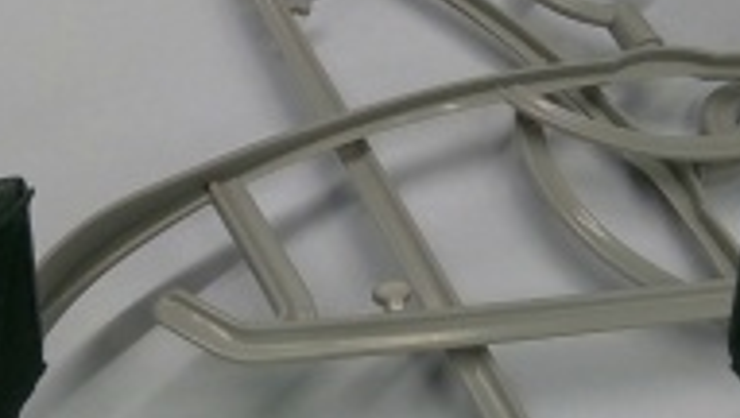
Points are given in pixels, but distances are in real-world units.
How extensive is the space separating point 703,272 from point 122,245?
175 mm

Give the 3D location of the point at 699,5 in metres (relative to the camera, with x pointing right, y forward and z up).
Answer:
(0.136, 0.357, 0.085)

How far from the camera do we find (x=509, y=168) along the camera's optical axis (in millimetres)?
286

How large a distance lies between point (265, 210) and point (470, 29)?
123 millimetres

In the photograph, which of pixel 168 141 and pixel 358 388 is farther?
pixel 168 141

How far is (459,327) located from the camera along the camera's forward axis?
226mm

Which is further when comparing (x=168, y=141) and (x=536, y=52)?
(x=536, y=52)

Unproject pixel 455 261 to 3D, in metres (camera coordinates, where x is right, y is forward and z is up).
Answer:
(0.025, 0.258, -0.016)

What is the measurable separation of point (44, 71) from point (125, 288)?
106mm

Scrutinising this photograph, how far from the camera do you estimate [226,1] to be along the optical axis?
1.101 feet

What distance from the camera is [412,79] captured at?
311 mm

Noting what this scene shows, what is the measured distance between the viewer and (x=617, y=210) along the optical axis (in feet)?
0.909

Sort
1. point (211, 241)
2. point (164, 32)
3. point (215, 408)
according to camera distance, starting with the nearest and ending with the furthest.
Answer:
point (215, 408) → point (211, 241) → point (164, 32)

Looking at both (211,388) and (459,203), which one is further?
(459,203)

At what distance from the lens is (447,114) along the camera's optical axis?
29.0 centimetres

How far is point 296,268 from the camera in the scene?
24.6cm

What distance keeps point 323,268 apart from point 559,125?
3.77 inches

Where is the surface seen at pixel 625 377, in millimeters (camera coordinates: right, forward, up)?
(69, 237, -46)

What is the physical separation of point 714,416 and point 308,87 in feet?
0.519

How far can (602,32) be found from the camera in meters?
0.339

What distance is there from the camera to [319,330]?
22.1 centimetres

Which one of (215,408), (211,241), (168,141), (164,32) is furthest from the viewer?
(164,32)

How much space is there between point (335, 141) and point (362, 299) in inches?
2.16
